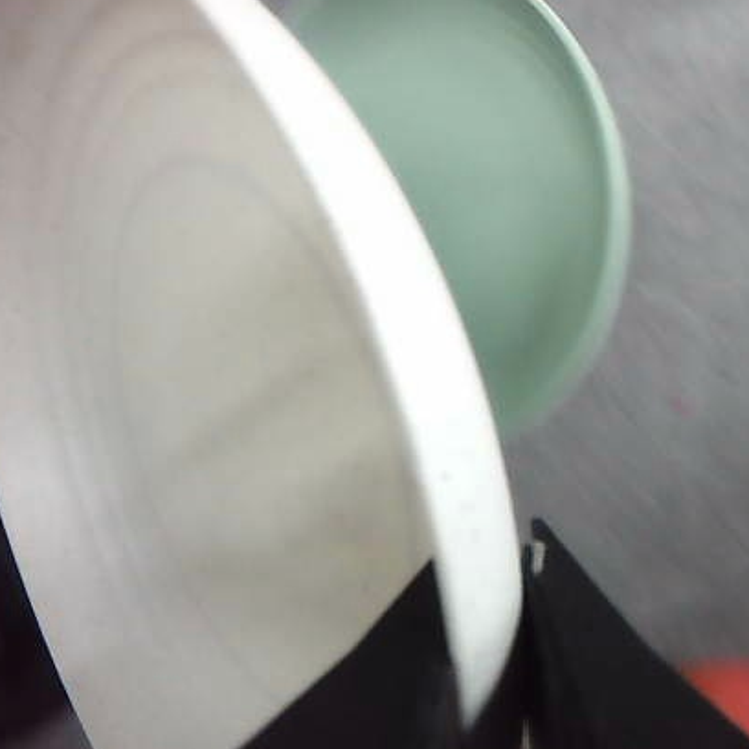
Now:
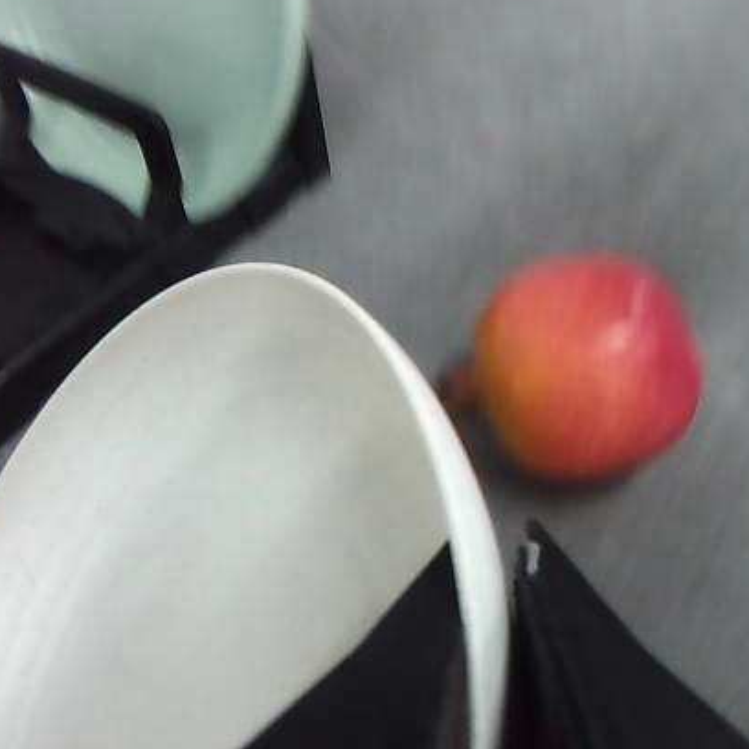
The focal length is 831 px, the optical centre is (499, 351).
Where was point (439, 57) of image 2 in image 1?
[648, 281]
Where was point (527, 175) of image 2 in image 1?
[712, 457]
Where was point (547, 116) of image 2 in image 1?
[742, 389]
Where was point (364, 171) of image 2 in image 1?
[556, 402]
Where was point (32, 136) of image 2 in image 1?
hidden
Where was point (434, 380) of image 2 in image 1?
hidden
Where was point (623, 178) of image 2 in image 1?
out of view
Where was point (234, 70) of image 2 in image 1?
[488, 322]
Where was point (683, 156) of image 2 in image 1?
out of view
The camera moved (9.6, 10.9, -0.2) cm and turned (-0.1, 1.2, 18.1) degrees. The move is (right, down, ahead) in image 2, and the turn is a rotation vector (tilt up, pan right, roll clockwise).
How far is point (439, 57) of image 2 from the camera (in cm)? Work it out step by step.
In image 1: (648, 281)
Lens distortion: small
Corrected for the turn = (648, 281) rotated by (0.1, -1.2, -18.1) degrees = (601, 240)
Parallax in y = 240 - 57 = 183 px
Pixels from centre = 240 - 351 = -111 px
Depth = (focal length * move down - pixels from centre * move ahead) / parallax = (831 * 10.9 - (-111) * (-0.2)) / 183 = (9057.9 - 22.2) / 183 = 9035.7 / 183 = 49.4 cm
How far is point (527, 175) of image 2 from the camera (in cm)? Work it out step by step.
In image 1: (712, 457)
Lens distortion: small
Corrected for the turn = (712, 457) rotated by (0.1, -1.2, -18.1) degrees = (716, 387)
Parallax in y = 387 - 175 = 212 px
Pixels from centre = 387 - 351 = 36 px
Depth = (focal length * move down - pixels from centre * move ahead) / parallax = (831 * 10.9 - 36 * (-0.2)) / 212 = (9057.9 - (-7.2)) / 212 = 9065.1 / 212 = 42.8 cm
